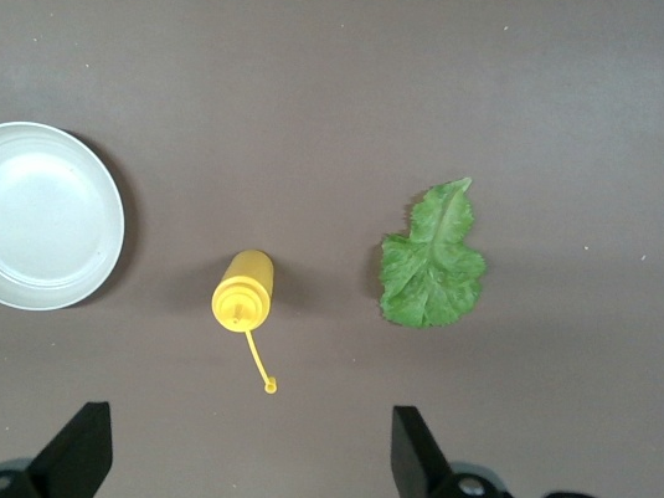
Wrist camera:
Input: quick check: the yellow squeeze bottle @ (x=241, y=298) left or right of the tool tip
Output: left
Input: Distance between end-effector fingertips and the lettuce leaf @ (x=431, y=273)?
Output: 393 mm
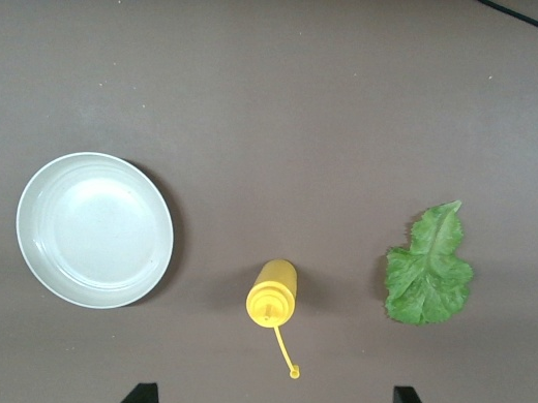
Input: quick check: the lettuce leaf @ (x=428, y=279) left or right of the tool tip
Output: right
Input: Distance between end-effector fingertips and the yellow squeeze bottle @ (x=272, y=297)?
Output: 221 mm
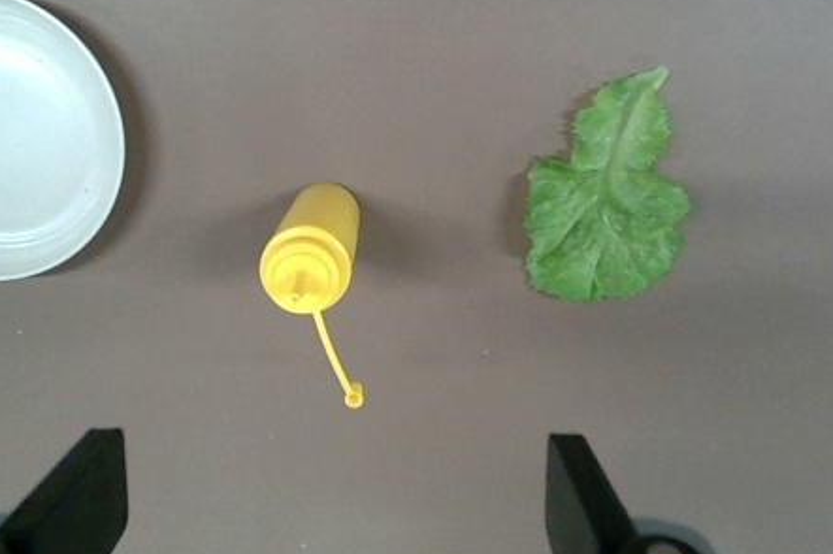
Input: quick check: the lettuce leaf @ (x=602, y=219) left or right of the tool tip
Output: right
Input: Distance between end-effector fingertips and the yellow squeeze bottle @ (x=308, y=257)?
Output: 208 mm
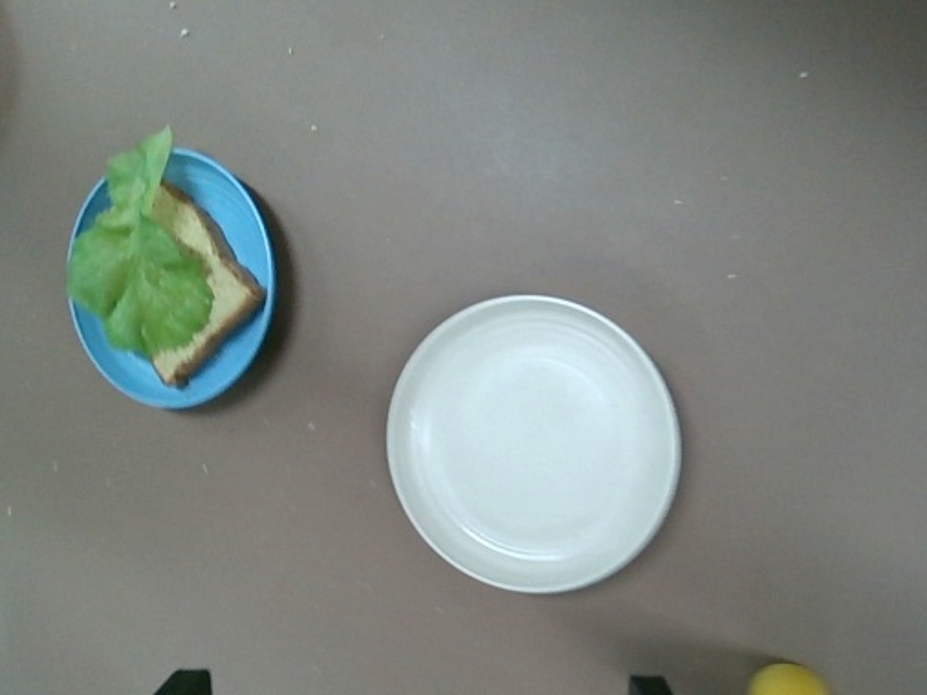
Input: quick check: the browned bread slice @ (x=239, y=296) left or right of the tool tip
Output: left
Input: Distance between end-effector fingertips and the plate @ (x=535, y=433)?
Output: 337 mm
